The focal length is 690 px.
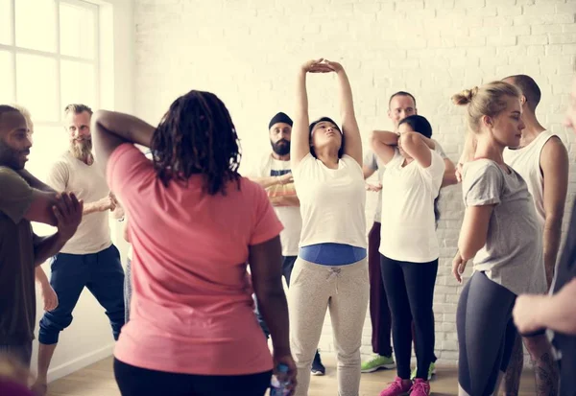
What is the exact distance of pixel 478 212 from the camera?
2.57m

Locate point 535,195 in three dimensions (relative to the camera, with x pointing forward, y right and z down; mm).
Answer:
(3381, 1216, -14)

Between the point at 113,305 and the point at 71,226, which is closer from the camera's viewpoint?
the point at 71,226

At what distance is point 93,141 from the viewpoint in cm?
201

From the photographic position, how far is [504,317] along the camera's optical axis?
2592 mm

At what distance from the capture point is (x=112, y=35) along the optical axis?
201 inches

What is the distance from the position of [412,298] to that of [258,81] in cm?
209

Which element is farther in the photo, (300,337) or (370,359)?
(370,359)

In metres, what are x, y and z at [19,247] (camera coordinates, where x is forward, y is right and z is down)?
(2.34, -0.91, 0.17)

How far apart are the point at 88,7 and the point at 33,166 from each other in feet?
4.11

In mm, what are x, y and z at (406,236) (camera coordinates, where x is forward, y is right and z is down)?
(3924, 677, 219)

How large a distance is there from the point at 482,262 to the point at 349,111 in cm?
120

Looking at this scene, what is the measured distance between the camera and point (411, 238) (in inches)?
154

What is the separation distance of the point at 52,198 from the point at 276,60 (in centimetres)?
299

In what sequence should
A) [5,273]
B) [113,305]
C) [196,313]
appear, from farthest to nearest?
[113,305] → [5,273] → [196,313]

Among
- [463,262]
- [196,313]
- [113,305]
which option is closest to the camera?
[196,313]

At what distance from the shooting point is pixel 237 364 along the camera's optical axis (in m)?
1.79

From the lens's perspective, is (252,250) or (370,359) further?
(370,359)

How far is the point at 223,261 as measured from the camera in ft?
5.98

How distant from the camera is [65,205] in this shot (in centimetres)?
232

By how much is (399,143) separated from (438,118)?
74 centimetres

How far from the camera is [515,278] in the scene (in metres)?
2.59

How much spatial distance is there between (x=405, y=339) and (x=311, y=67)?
1666mm
